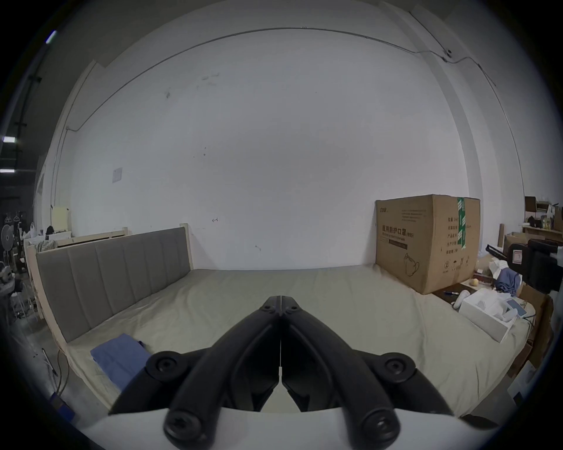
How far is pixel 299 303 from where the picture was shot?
70.4cm

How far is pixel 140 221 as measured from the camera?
1.270 m

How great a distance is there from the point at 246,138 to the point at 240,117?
22.3 cm

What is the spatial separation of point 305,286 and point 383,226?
2.339 ft

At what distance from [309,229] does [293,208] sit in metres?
0.191

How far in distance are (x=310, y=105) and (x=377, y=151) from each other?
0.667 m

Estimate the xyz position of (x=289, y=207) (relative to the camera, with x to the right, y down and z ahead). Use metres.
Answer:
(0.057, -0.133, 1.196)

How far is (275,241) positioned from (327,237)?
387 mm

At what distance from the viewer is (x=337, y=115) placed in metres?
1.114

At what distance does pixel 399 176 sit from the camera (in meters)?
1.122

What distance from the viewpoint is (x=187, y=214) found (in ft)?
4.068

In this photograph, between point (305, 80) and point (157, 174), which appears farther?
point (157, 174)

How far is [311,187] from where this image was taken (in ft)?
3.865

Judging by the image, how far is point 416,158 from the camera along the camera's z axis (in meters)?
1.088

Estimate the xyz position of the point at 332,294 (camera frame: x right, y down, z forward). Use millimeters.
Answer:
(255, 344, 760)

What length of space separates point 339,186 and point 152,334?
1372 mm

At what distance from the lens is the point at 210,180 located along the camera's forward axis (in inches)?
47.63

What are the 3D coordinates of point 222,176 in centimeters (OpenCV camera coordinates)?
(-46.1, -38.1, 120.3)

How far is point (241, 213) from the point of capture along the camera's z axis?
1217 mm

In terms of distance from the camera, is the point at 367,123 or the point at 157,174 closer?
the point at 367,123
